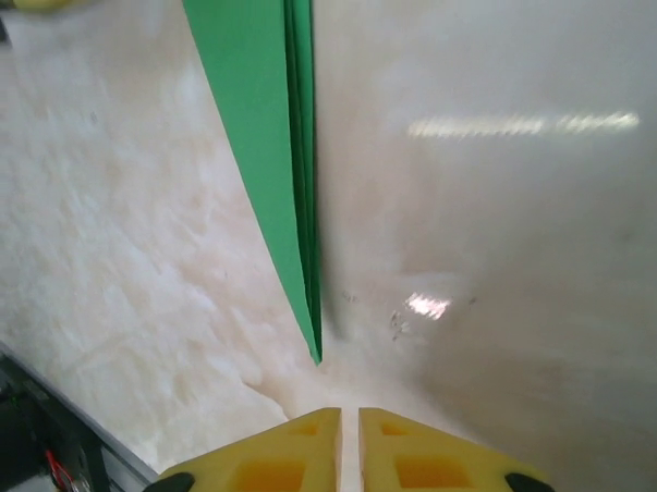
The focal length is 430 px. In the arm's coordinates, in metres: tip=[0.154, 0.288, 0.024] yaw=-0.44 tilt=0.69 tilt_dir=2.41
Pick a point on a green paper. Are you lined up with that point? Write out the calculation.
Green paper: at (253, 42)
Spot straight below the gripper: (392, 395)
Gap right in the picture ≈ -0.039 m
Gap up in the picture ≈ 0.083 m
Picture right, in the arm's axes = (cos(yaw), sin(yaw)) = (cos(-0.44), sin(-0.44)) = (0.905, -0.426)
Picture up, in the arm's axes = (-sin(yaw), cos(yaw)) = (0.426, 0.905)
Move = gap right × picture right + gap up × picture up = -0.039 × (0.905, -0.426) + 0.083 × (0.426, 0.905) = (0.000, 0.092) m
New position = tip + move = (0.154, 0.288) + (0.000, 0.092) = (0.154, 0.380) m
Length of the move = √(0.000² + 0.092²) = 0.092 m
Lined up (within 0.02 m)? 0.092 ≥ 0.02, so no
